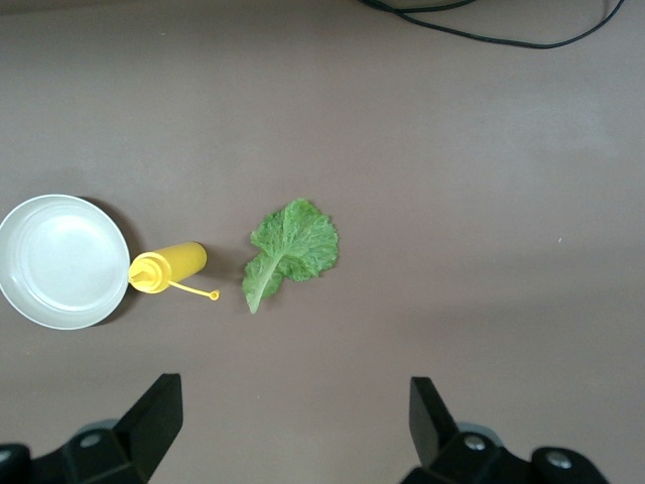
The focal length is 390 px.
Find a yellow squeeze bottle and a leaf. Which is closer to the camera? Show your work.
Yellow squeeze bottle: at (157, 269), depth ≈ 43.3 cm
Leaf: at (296, 237), depth ≈ 55.8 cm
Compare the depths: 43.3 < 55.8
Answer: yellow squeeze bottle
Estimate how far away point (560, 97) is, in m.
0.548
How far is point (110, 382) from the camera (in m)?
0.604
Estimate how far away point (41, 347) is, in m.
0.599
